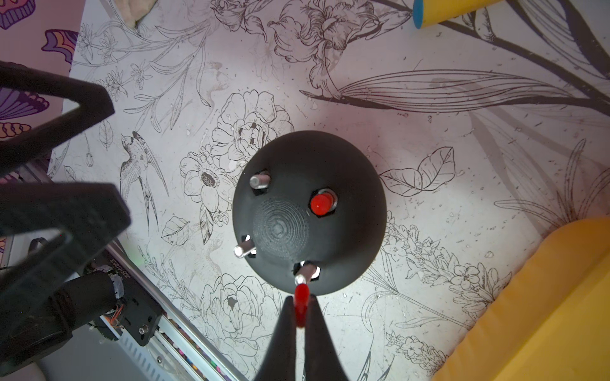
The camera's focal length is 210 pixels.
Given the red screw protection sleeve seen at (301, 305) and the black dome seen at (308, 211), return the one closer to the camera.

The red screw protection sleeve.

what is distance of the spot at pixel (523, 63) to the camera
(in centimetres)

17.3 cm.

How far apart are the black dome seen at (308, 211) and the spot at pixel (520, 294) in real space, point to point, in centimetres?

17.9 cm.

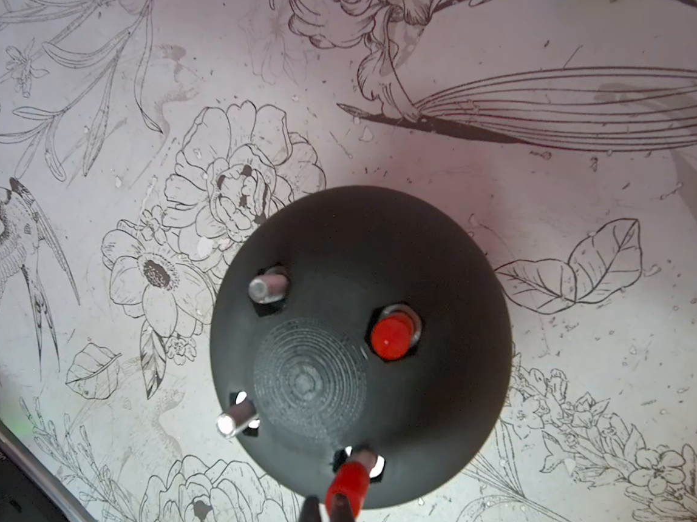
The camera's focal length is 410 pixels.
Given the spot at pixel (511, 385) and the spot at pixel (461, 321), return the one closer to the camera.

The spot at pixel (461, 321).

what is distance of the spot at pixel (330, 173) to the camera
(in centimetres)

23.5 cm.

How far apart are the spot at pixel (621, 322) and the spot at pixel (61, 316) in real space, point to point, in centimetres?

35.6 cm.

